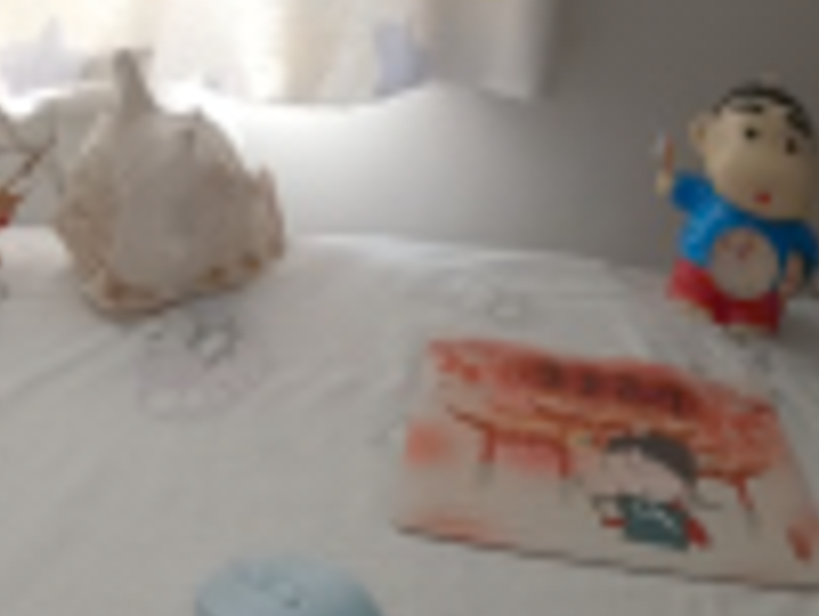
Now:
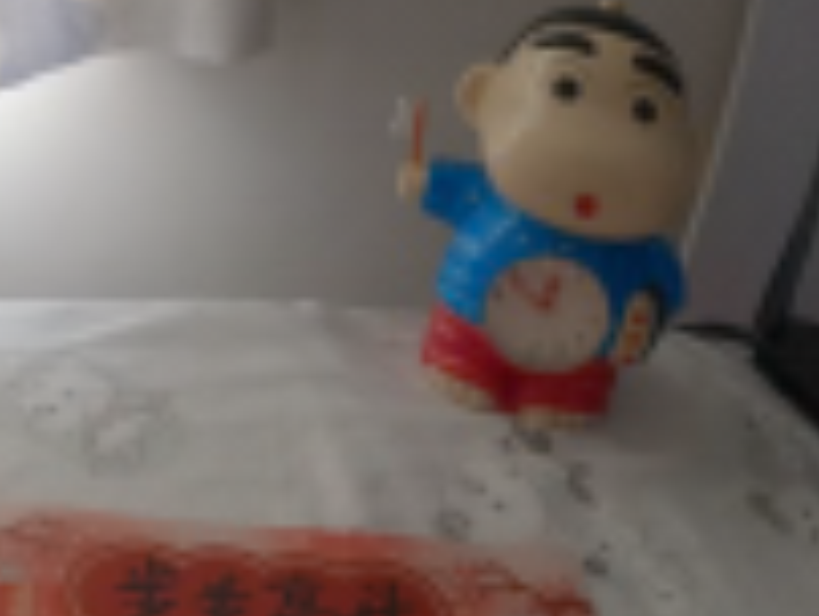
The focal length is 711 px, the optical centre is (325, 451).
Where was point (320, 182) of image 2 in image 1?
[578, 188]
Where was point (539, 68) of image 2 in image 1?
[736, 122]
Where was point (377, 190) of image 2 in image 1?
[617, 197]
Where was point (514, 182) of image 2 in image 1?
[724, 185]
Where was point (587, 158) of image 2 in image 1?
[763, 172]
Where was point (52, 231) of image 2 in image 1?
[380, 210]
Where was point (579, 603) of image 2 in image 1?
[768, 408]
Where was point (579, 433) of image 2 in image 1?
[763, 337]
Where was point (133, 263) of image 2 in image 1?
[439, 239]
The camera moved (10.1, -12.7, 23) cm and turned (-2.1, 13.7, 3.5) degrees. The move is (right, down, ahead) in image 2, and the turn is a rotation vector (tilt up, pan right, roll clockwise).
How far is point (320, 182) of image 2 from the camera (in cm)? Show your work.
Match in image 1: (578, 188)
Lens distortion: too large to triangulate
Depth by eye ≈ 60.9 cm
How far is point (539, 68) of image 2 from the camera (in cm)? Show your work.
Match in image 1: (736, 122)
Lens distortion: too large to triangulate
Depth by eye ≈ 27.0 cm
